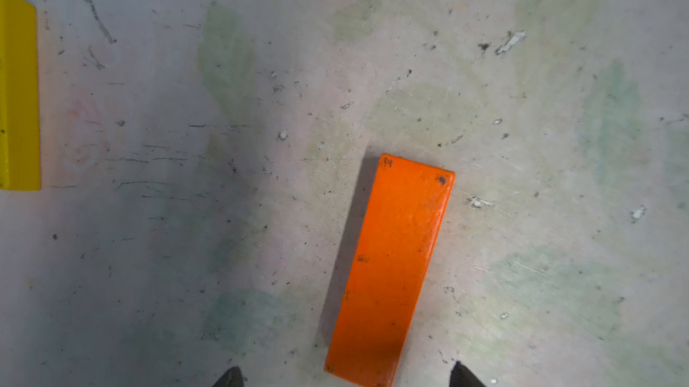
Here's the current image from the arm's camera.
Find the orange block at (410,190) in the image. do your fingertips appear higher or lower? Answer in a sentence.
In the image, the fingertips appear lower than the orange block at (410,190).
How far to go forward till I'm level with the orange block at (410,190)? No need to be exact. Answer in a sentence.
Along where the gripper points, the separation between its tips and the orange block is 3cm.
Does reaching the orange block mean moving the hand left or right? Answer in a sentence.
Measured against the claw, the orange block lies right.
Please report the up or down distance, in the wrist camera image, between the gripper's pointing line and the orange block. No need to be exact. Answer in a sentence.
Viewed through the wrist-mounted camera, the orange block is displaced vertically from the gripper's boresight by 5cm up.
